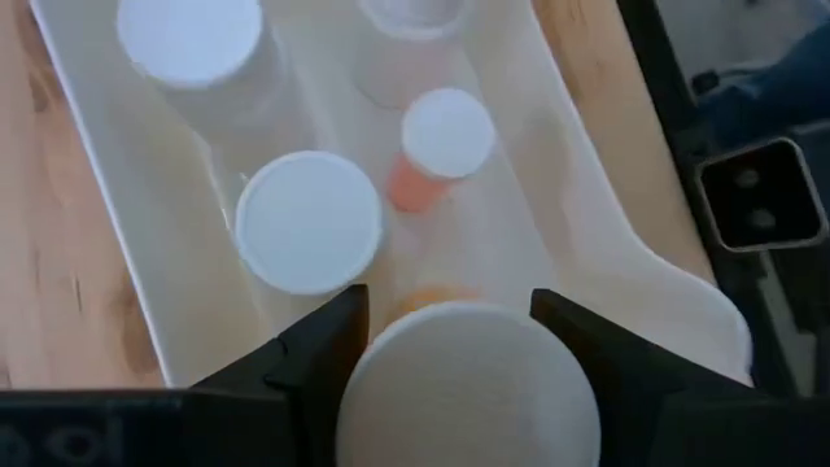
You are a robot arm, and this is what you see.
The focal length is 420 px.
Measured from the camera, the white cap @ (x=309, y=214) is 102 millimetres away.
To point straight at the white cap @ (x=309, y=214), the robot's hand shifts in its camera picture up.
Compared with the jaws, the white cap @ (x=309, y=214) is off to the left.
